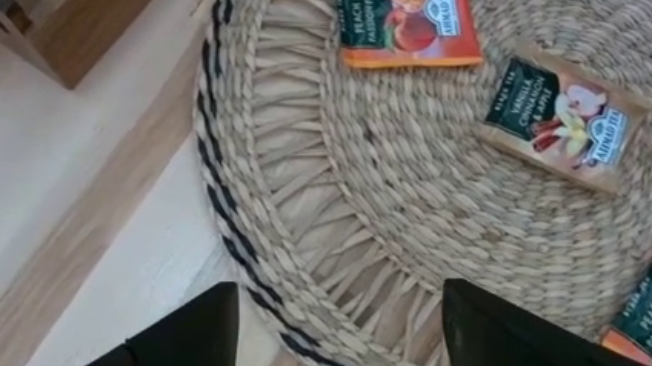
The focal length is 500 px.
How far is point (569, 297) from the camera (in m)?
0.24
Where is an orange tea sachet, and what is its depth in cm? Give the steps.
Pixel: (403, 0)
Edges: (338, 15), (469, 12)
Apparent span = sqrt((469 - 338)**2 + (15 - 12)**2) = 131 px
True span ~ 7.1 cm
Distance from the camera = focal length * true span / apparent span = 500 * 7.1 / 131 = 27.1 cm
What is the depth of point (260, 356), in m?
0.23
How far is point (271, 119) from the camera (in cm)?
25.5
